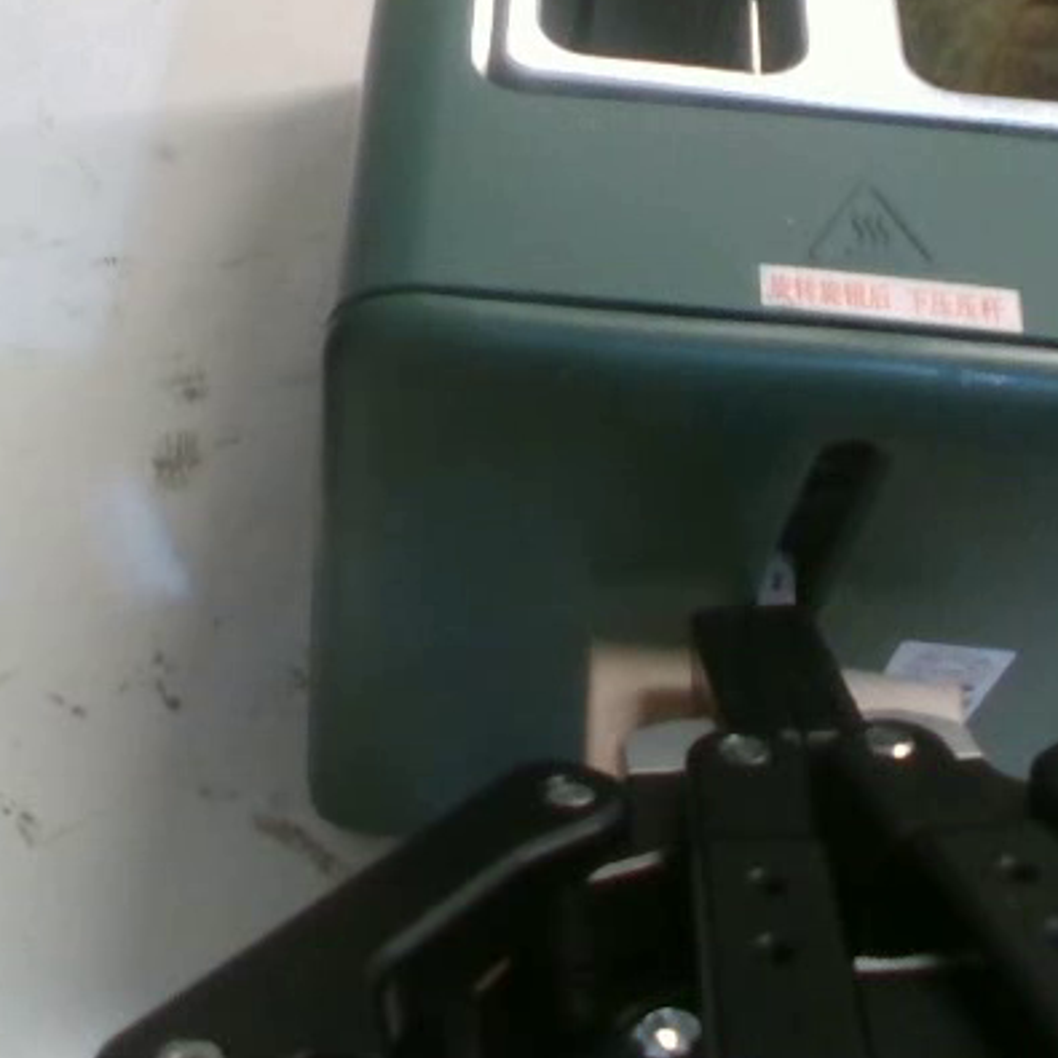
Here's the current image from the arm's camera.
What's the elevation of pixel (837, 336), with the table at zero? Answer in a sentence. Its height is 15.6 cm.
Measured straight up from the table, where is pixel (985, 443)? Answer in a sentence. It's 14.6 cm up.
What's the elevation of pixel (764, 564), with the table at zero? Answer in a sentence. It's 11.6 cm up.
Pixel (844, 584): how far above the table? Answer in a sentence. Its height is 11.2 cm.
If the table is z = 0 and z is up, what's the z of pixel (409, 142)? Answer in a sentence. Its height is 15.5 cm.
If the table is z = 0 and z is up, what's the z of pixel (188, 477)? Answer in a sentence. Its height is 0.0 cm.
